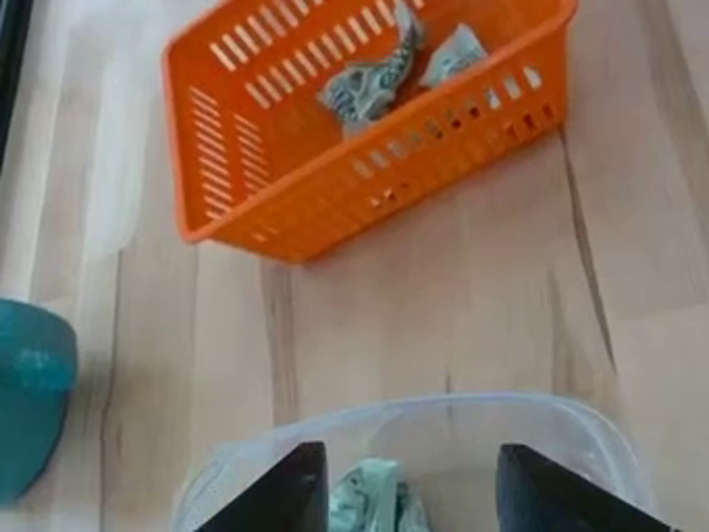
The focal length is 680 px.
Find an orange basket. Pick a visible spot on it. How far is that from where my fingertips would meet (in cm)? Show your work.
Where the fingertips would meet: at (415, 473), depth ≈ 11.0 cm
Orange basket: at (290, 185), depth ≈ 22.9 cm
Forward = object depth - fingertip depth = 22.9 - 11.0 = 11.9 cm
Right of the fingertips ≈ -3.1 cm
Down from the fingertips ≈ -7.7 cm
Total distance = sqrt(forward^2 + right^2 + down^2) = sqrt(11.9^2 + (-3.1)^2 + (-7.7)^2) = 14.5 cm
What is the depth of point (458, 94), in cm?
21.2
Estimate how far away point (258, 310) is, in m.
0.294
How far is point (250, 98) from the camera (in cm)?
31.5
